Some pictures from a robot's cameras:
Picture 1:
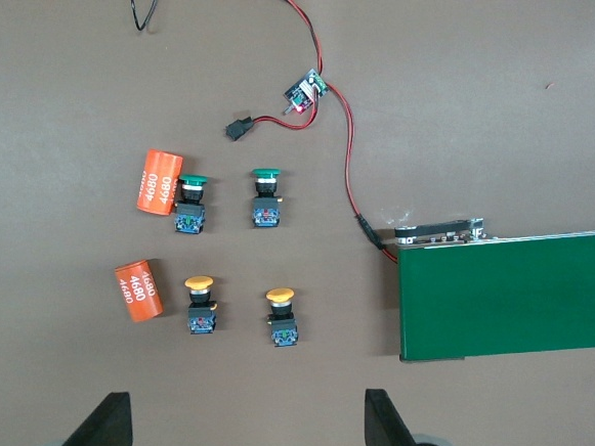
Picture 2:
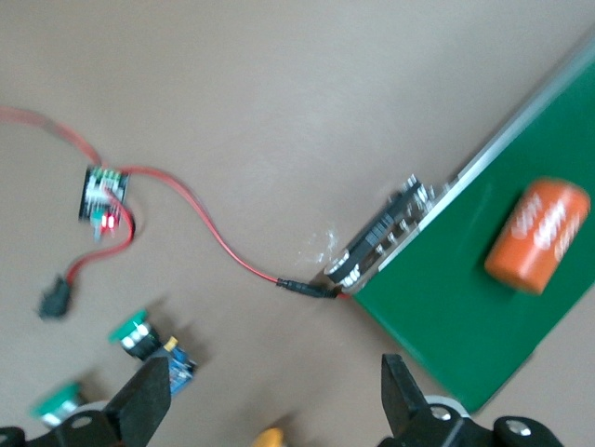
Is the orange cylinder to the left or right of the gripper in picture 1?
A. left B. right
A
